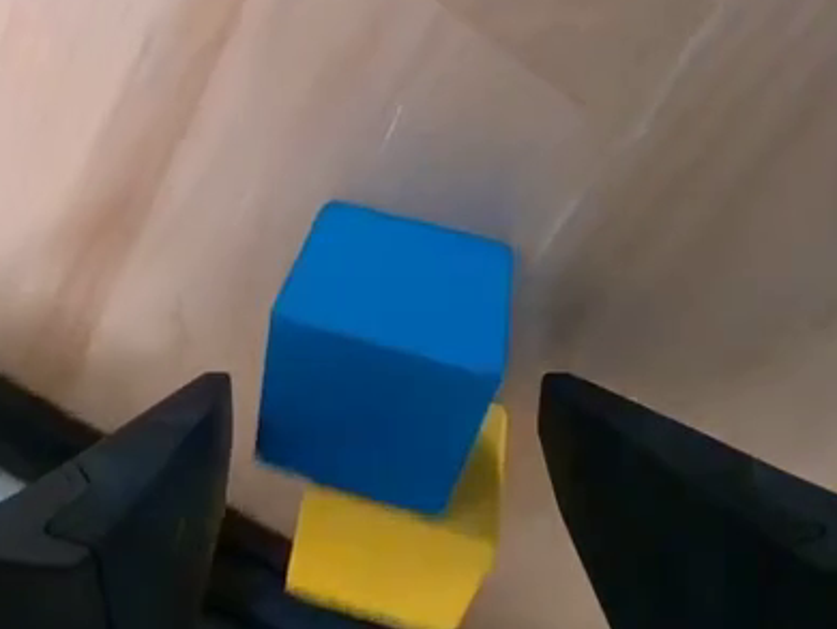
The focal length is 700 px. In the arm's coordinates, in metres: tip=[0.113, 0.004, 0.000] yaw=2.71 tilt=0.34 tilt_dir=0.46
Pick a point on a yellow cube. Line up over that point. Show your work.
Yellow cube: pixel (408, 542)
Going straight down, the gripper lands at: (380, 413)
Offset right in the image ≈ 0.007 m
Offset up in the image ≈ -0.006 m
Image right, in the arm's axes = (cos(yaw), sin(yaw)) = (cos(2.71), sin(2.71)) = (-0.908, 0.418)
Image up, in the arm's axes = (-sin(yaw), cos(yaw)) = (-0.418, -0.908)
Move = offset right × image right + offset up × image up = 0.007 × (-0.908, 0.418) + (-0.006) × (-0.418, -0.908) = (-0.004, 0.008) m
New position = tip + move = (0.113, 0.004) + (-0.004, 0.008) = (0.109, 0.012) m
Distance to move = √((-0.004)² + 0.008²) = 0.009 m
Lined up already (within 0.02 m)? 0.009 < 0.02, so yes
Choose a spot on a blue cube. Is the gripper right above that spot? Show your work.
Blue cube: pixel (389, 338)
Going straight down, the gripper lands at: (380, 413)
Offset right in the image ≈ 0.002 m
Offset up in the image ≈ 0.029 m
Image right, in the arm's axes = (cos(yaw), sin(yaw)) = (cos(2.71), sin(2.71)) = (-0.908, 0.418)
Image up, in the arm's axes = (-sin(yaw), cos(yaw)) = (-0.418, -0.908)
Move = offset right × image right + offset up × image up = 0.002 × (-0.908, 0.418) + 0.029 × (-0.418, -0.908) = (-0.014, -0.025) m
New position = tip + move = (0.113, 0.004) + (-0.014, -0.025) = (0.099, -0.021) m
Distance to move = √((-0.014)² + (-0.025)²) = 0.029 m
Lined up (within 0.02 m)? 0.029 ≥ 0.02, so no
